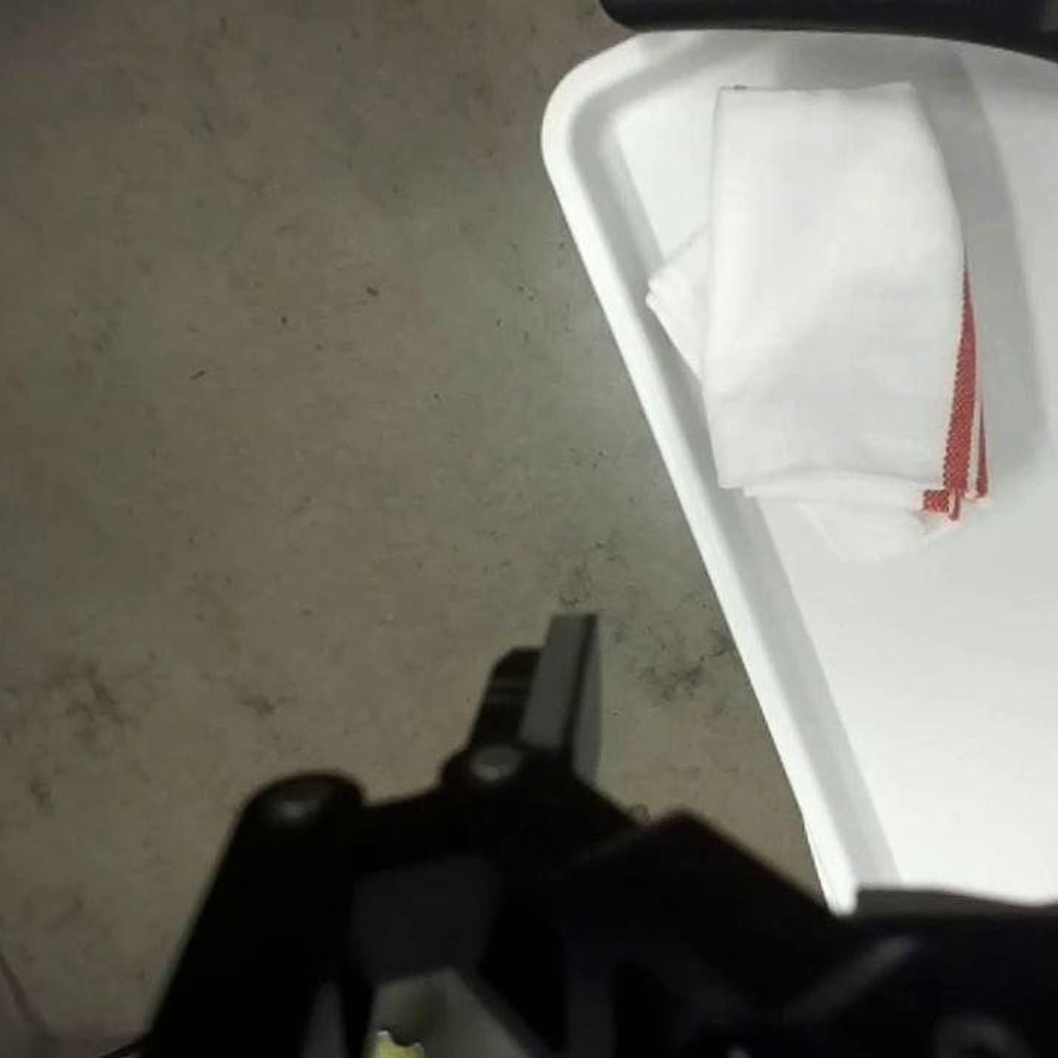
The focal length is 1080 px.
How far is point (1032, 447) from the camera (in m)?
0.425
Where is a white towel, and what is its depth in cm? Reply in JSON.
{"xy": [838, 296], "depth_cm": 37.5}
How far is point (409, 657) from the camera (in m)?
1.422
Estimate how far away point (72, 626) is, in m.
1.555
